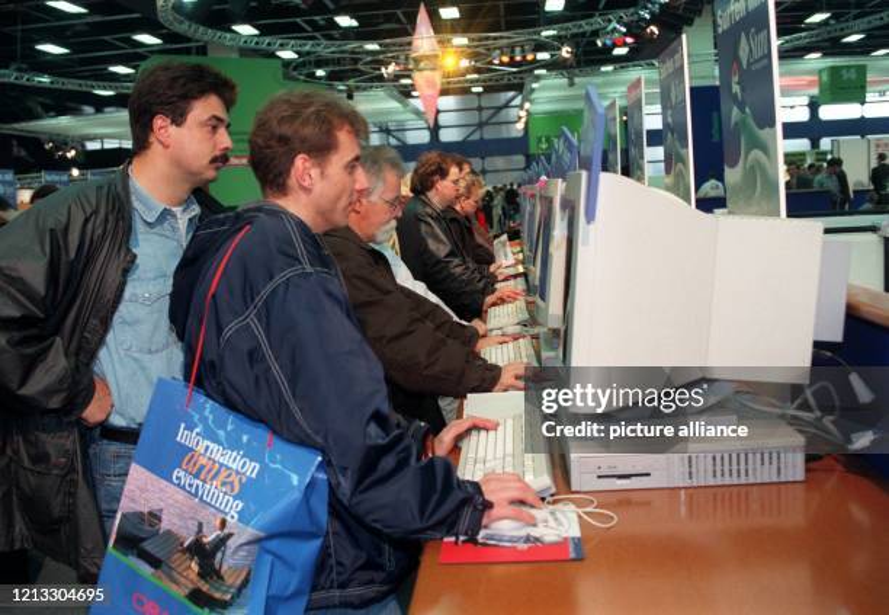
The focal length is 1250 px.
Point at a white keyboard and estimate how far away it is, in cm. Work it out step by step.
Location: (506, 442)
Edges: (469, 396), (546, 495)
Size in the image = √((546 - 469)² + (495 - 396)²) = 125 px
Physical size ≈ 25.0 cm
Depth = focal length × physical size / size in the image = 1250 × 25.0 / 125 = 250.0 cm
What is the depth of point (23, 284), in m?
2.544
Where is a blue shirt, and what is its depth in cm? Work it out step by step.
Location: (147, 308)
Edges: (127, 425), (161, 204)
Size in the image = √((161 - 127)² + (425 - 204)²) = 224 px
Physical size ≈ 48.3 cm
Depth = focal length × physical size / size in the image = 1250 × 48.3 / 224 = 269.5 cm
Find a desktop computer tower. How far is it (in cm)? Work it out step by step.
Location: (689, 461)
Edges: (567, 467), (802, 452)
Size in the image = √((802 - 567)² + (467 - 452)²) = 235 px
Physical size ≈ 43.3 cm
Depth = focal length × physical size / size in the image = 1250 × 43.3 / 235 = 230.3 cm
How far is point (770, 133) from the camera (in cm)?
239.6
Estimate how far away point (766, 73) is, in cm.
239.0
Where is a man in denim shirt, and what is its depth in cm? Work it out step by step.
Location: (156, 246)
Edges: (108, 534), (182, 76)
Size in the image = √((182 - 108)² + (534 - 76)²) = 464 px
Physical size ≈ 102.2 cm
Depth = focal length × physical size / size in the image = 1250 × 102.2 / 464 = 275.3 cm
